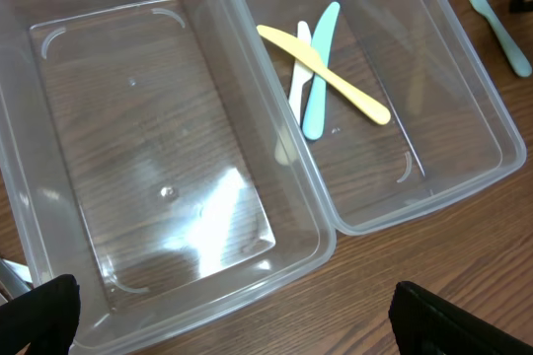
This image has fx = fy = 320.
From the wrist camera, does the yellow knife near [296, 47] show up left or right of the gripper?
right
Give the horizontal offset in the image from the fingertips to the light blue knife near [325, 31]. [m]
right by 0.099
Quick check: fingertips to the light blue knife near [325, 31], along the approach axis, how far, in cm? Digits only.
33.1
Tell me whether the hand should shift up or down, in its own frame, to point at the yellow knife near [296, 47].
up
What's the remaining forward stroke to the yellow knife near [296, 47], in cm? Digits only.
30.6
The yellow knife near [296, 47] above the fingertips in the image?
yes
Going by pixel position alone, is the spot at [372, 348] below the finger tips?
yes
